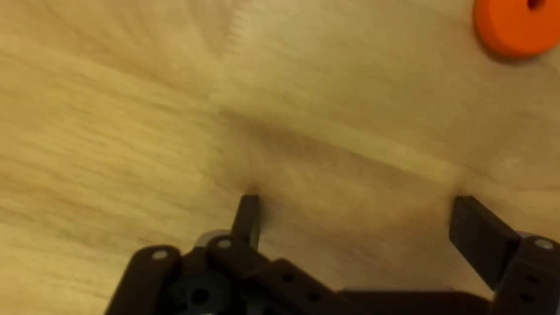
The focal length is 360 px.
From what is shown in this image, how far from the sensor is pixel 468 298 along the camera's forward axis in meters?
0.090

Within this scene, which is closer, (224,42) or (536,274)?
(536,274)

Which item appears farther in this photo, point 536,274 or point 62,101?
point 62,101

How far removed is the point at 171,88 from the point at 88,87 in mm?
32

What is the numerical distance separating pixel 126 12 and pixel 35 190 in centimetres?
8.2

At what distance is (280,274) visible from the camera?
9.1cm

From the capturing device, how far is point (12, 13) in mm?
137

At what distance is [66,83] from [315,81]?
97mm

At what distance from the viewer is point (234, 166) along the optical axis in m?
0.152

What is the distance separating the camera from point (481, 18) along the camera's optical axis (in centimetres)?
13.7

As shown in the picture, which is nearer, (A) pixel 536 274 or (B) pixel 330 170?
(A) pixel 536 274

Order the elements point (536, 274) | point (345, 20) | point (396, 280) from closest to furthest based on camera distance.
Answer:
point (536, 274), point (345, 20), point (396, 280)

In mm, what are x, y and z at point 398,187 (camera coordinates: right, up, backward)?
(51, -13, -156)

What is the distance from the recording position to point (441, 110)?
15.0 centimetres

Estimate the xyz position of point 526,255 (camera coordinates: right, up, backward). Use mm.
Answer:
(71, -28, -103)

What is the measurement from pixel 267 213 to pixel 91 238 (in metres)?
0.076

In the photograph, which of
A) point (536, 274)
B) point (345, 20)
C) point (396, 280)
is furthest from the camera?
point (396, 280)

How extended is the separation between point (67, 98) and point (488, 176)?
7.01 inches

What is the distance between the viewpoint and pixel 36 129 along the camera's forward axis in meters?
0.147

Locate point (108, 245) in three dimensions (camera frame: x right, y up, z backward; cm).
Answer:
(-7.5, -3.8, -15.8)

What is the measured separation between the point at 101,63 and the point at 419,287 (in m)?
0.167

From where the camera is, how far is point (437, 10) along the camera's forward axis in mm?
141

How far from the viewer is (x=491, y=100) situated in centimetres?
14.9
